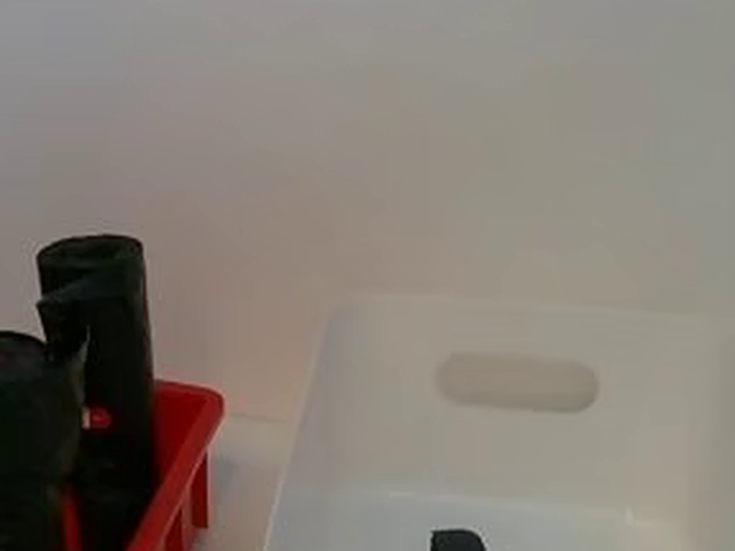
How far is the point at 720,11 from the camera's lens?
507mm

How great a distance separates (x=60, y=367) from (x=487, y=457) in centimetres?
27.7

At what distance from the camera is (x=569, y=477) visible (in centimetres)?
54.7

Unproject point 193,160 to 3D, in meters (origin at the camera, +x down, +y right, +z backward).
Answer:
(-0.066, -0.100, -0.569)

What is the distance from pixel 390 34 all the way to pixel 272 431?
0.814 ft

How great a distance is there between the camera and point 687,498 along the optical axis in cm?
53.0

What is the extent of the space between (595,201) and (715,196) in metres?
0.06

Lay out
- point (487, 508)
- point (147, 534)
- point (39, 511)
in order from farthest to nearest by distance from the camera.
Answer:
point (487, 508) > point (147, 534) > point (39, 511)

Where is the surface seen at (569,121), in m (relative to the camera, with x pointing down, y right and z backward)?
(-0.079, 0.101, -0.536)

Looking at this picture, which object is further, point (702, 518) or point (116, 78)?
point (116, 78)

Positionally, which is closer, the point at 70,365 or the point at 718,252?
the point at 70,365

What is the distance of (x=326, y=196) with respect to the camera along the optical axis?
0.57 m

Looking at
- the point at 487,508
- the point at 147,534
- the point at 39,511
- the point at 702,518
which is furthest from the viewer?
the point at 487,508

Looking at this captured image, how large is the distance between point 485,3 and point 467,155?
0.08 m

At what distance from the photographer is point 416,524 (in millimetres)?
536

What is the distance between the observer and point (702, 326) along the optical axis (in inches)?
20.30

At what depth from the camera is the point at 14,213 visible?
0.60m

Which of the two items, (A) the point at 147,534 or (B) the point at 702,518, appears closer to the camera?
(A) the point at 147,534

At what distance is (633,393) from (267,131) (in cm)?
23.3

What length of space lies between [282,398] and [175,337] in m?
0.08

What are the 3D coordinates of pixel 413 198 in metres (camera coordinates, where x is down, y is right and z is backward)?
(-0.042, 0.023, -0.562)

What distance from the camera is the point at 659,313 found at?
52.0 cm

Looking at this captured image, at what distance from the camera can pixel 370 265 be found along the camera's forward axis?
581 millimetres
